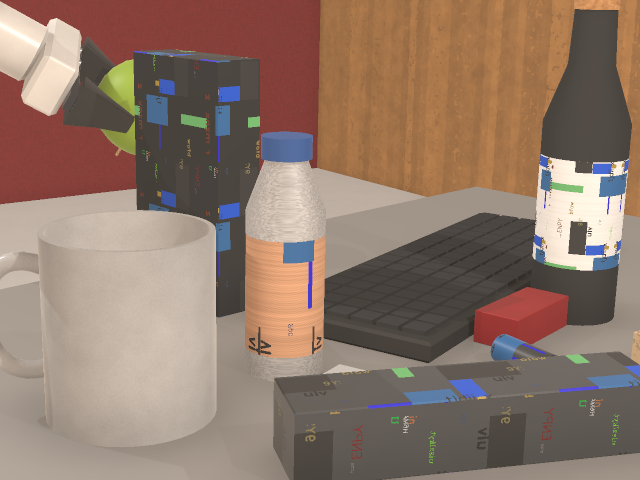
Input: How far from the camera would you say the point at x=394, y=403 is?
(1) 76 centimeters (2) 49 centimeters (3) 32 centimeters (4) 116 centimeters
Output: 2
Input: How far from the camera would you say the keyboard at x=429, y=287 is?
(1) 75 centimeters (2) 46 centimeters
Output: 1
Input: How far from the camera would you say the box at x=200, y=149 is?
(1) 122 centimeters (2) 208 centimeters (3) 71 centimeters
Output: 3
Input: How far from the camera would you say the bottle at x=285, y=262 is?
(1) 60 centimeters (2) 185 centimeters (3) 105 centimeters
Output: 1
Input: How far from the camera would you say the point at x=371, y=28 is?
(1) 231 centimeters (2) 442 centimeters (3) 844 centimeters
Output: 2
